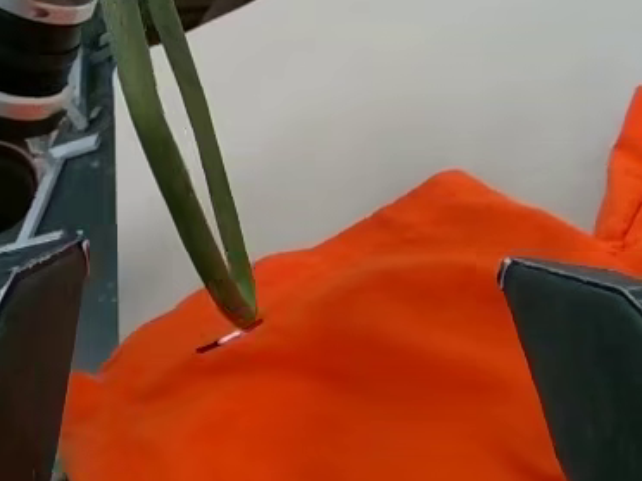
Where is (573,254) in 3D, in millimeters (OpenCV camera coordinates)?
(100, 5, 285)

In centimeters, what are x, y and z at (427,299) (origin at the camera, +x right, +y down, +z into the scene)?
(4.4, 2.4, 29.5)

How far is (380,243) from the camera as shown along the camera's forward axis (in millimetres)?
335

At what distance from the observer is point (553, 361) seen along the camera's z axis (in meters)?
0.09

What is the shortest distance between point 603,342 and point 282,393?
218 mm

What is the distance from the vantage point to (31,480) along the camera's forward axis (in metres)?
0.07

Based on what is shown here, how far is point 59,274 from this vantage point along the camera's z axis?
85 mm

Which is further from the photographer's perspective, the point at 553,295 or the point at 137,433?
the point at 137,433

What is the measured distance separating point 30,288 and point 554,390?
68mm

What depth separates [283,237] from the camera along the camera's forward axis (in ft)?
1.23

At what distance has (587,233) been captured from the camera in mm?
311

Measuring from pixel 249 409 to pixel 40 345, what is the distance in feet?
0.71

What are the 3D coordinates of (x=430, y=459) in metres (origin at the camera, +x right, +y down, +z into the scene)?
(0.039, 0.079, 0.253)

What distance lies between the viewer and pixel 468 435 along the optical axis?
10.08 inches

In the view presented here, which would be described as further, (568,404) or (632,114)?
(632,114)

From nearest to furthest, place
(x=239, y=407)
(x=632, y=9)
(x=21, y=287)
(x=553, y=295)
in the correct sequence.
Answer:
(x=21, y=287)
(x=553, y=295)
(x=239, y=407)
(x=632, y=9)

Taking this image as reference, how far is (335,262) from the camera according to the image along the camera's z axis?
33.2cm

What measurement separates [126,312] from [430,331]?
0.585 ft

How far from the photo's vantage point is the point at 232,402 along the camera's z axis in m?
0.29

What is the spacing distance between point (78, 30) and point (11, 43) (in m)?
0.03

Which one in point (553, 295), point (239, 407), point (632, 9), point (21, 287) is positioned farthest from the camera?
point (632, 9)

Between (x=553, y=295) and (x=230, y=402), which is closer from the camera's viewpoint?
(x=553, y=295)

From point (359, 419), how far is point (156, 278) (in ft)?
0.55
